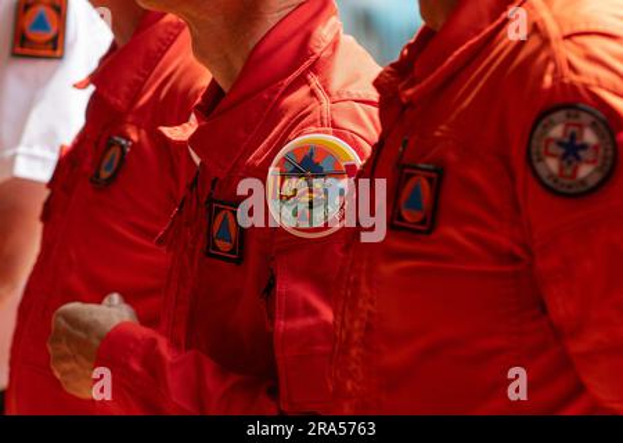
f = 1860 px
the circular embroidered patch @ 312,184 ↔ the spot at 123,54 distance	1.7 feet.
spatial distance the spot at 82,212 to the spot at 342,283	2.0 feet.
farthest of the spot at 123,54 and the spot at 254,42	The spot at 123,54.
